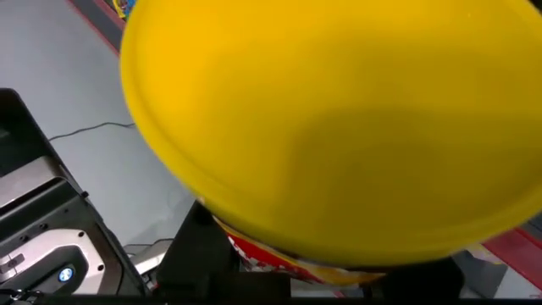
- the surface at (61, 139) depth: 149.0 cm.
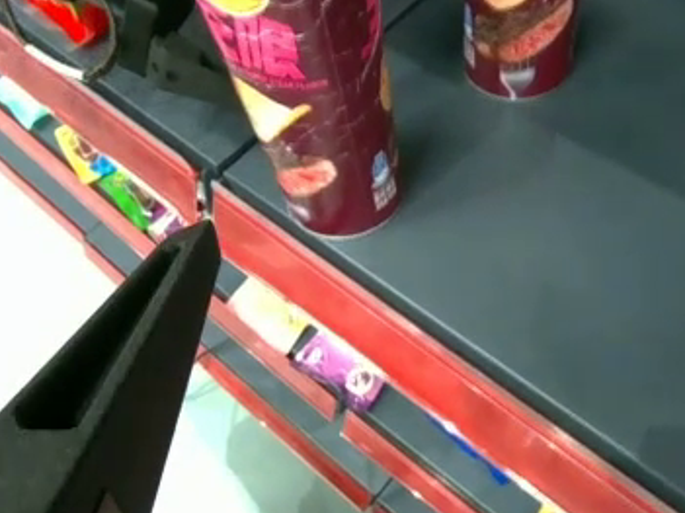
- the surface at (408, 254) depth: 33.5 cm.
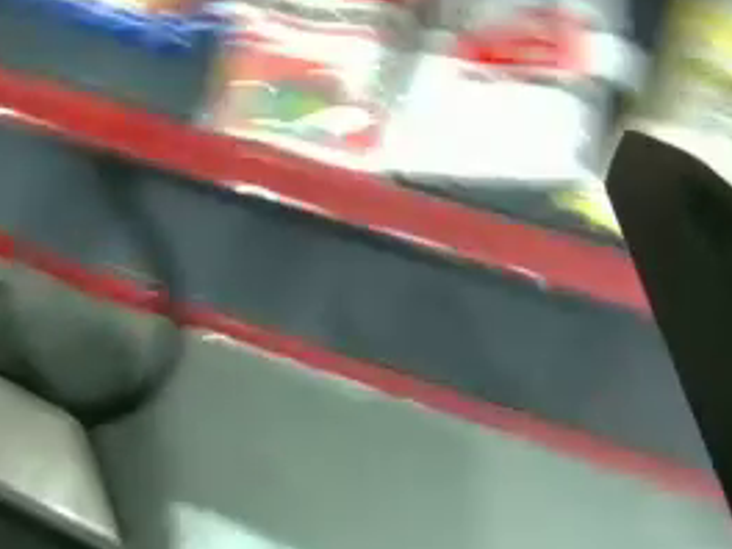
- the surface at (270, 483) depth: 107.8 cm.
